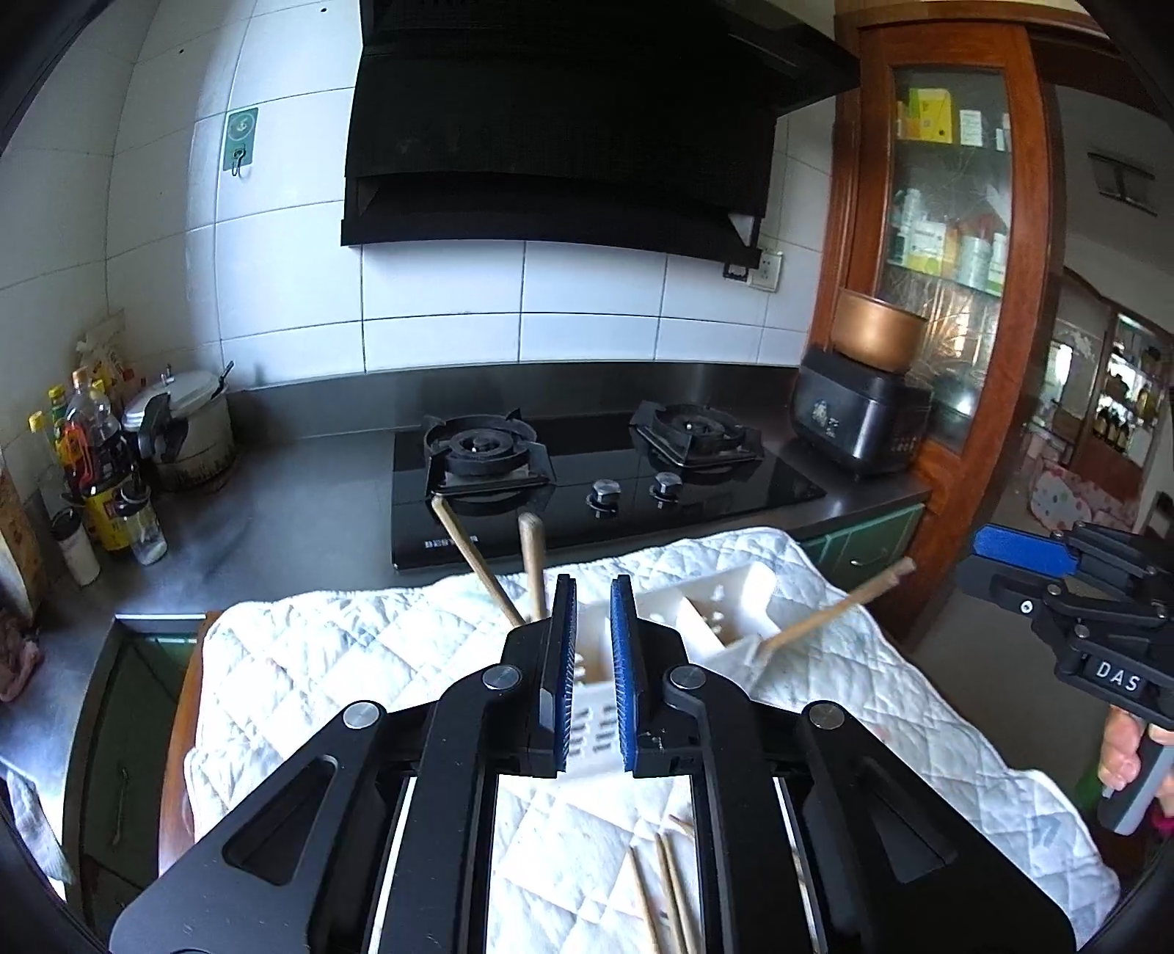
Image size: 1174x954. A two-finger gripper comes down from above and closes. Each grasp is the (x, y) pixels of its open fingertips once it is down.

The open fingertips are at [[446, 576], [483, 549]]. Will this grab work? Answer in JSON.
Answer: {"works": true}

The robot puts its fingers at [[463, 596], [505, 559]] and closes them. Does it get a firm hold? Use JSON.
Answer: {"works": true}

